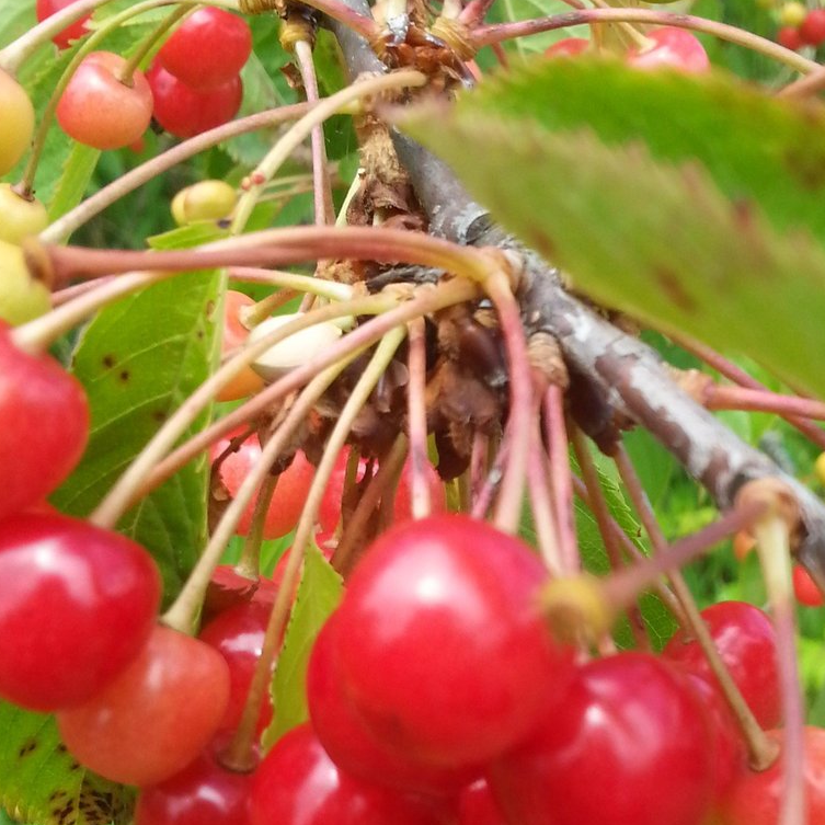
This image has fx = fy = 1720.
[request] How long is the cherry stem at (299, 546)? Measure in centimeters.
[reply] Approx. 4.0 centimetres
